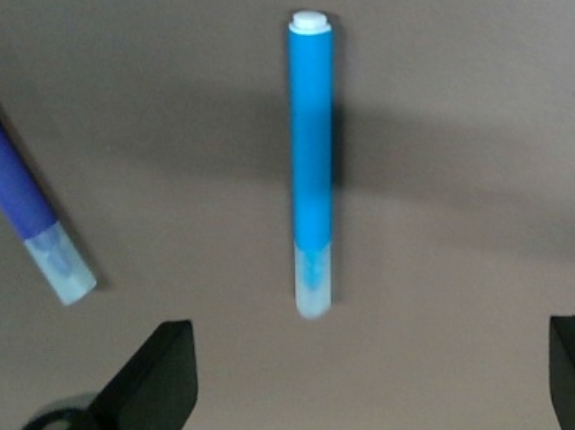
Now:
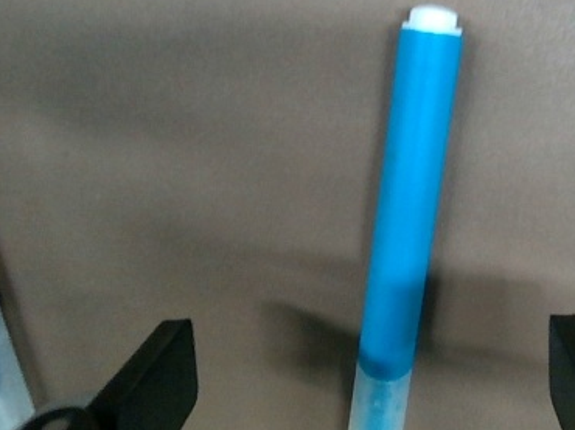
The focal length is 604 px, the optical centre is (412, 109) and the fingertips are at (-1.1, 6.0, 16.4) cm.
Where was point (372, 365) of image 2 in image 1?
[303, 245]
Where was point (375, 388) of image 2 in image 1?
[307, 255]
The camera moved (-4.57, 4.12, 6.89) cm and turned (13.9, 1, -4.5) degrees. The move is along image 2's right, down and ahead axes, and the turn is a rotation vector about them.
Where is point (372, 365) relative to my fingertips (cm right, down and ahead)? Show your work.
In image 1: (303, 245)
Lens distortion: small
Without the rotation = (303, 245) rotated by (-13.9, -1, 4.5) degrees = (264, 401)
Shift in x = 264 - 372 = -108 px
Pixels from centre = 264 - 412 = -148 px
Depth = (focal length · move right - pixels from centre · move ahead) / shift = (604 · (-4.57) - (-148) · 6.89) / (-108) = (-2760.28 - (-1019.72)) / (-108) = -1740.56 / (-108) = 16.1 cm
Right of the camera = (x - centre x) · depth / focal length = (372 - 412) · 16.1 / 604 = -1.1 cm
Down from the camera = (y - centre y) · depth / focal length = (365 - 109) · 16.1 / 604 = 6.8 cm
From the fingertips = (right, down, depth) - fingertips = (-1.1, 6.8, 16.1) - (-1.1, 6.0, 16.4) = (0.0, 0.8, -0.3) cm
Between the fingers? yes
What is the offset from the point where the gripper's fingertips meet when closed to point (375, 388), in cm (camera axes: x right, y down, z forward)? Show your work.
In image 1: (307, 255)
Lens distortion: small
Without the rotation = (307, 255) rotated by (-13.9, -1, 4.5) degrees = (267, 414)
Shift in x = 267 - 375 = -108 px
Pixels from centre = 267 - 412 = -145 px
Depth = (focal length · move right - pixels from centre · move ahead) / shift = (604 · (-4.57) - (-145) · 6.89) / (-108) = (-2760.28 - (-999.05)) / (-108) = -1761.23 / (-108) = 16.3 cm
Right of the camera = (x - centre x) · depth / focal length = (375 - 412) · 16.3 / 604 = -1.0 cm
Down from the camera = (y - centre y) · depth / focal length = (388 - 109) · 16.3 / 604 = 7.5 cm
From the fingertips = (right, down, depth) - fingertips = (-1.0, 7.5, 16.3) - (-1.1, 6.0, 16.4) = (0.1, 1.5, -0.1) cm
Between the fingers? maybe
